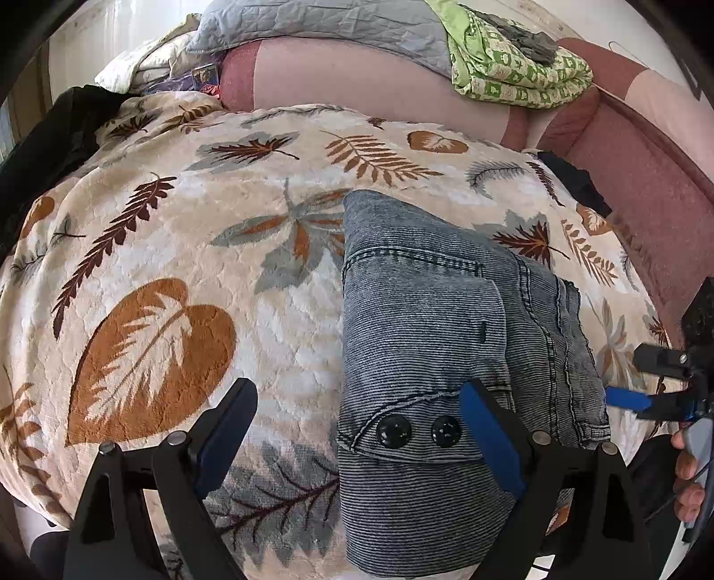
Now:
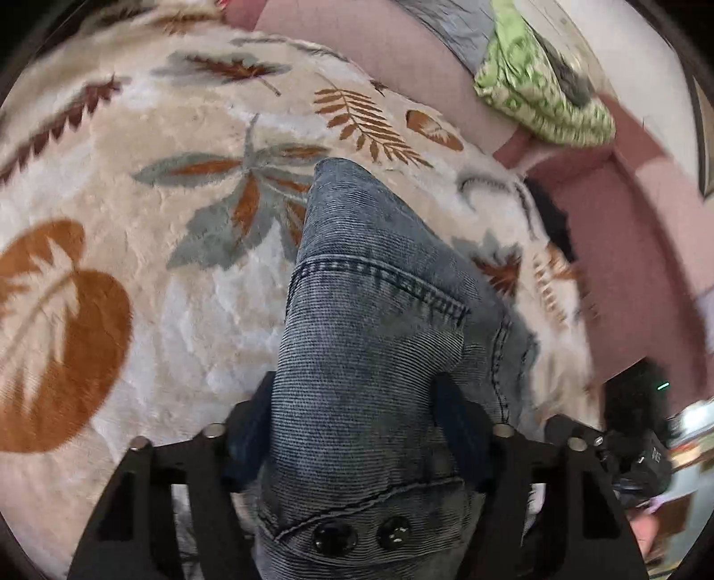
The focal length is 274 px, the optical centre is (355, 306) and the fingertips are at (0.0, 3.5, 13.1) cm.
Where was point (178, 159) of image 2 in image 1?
[241, 225]
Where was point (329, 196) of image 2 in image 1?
[354, 217]
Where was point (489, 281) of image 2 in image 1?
[519, 251]
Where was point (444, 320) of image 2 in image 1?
[460, 273]
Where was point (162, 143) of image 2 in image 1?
[224, 217]
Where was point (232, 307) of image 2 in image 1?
[307, 309]
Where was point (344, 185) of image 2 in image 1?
[362, 207]
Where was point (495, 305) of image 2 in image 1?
[509, 259]
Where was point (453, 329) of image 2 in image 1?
[471, 278]
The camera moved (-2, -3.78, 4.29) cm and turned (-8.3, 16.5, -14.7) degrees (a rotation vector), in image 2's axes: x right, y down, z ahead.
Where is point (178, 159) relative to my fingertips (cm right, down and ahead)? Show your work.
Match in image 1: (241, 225)
Lens distortion: too large to triangulate
Estimated depth ≈ 12.4 cm
Right of the camera ≈ -10.8 cm
Down from the camera ≈ -9.0 cm
From the fingertips = (right, down, depth) − fingertips = (-10.8, -9.0, 12.4) − (0.0, 3.5, 13.1) = (-10.8, -12.5, -0.7) cm
If I closed now, would that point be between the fingertips? no
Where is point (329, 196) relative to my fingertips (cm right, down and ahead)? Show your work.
Match in image 1: (354, 217)
Lens distortion: small
Corrected for the turn = (354, 217) rotated by (8.3, -16.5, 14.7) degrees = (302, 159)
Shift in y = 159 − 196 = -37 px
Pixels from centre = 159 − 306 = -147 px
Depth = (focal length × move down − pixels from centre × move ahead) / shift = (274 × (-3.78) − (-147) × 4.29) / (-37) = (-1035.72 − (-630.63)) / (-37) = -405.09 / (-37) = 10.9 cm
Right of the camera ≈ -1.1 cm
Down from the camera ≈ -4.6 cm
From the fingertips = (right, down, depth) − fingertips = (-1.1, -4.6, 10.9) − (0.0, 3.5, 13.1) = (-1.1, -8.1, -2.2) cm
If I closed now, would that point be between the fingertips? no
